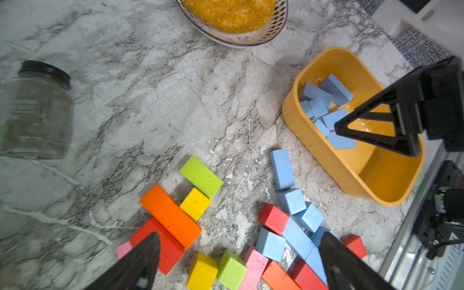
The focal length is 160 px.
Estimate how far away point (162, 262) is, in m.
0.190
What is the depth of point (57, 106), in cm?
19.7
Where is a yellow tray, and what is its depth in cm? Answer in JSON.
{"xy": [374, 173], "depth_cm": 30.3}
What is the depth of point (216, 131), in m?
0.262
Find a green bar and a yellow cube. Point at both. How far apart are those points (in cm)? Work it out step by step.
Green bar: at (205, 180), depth ≈ 23.0 cm
Yellow cube: at (195, 203), depth ≈ 20.9 cm
Difference in the image plane ≈ 2.6 cm
Depth difference = 23.0 - 20.9 = 2.1 cm
Distance = √(difference in the image plane² + depth difference²) = √(2.6² + 2.1²) = 3.3 cm
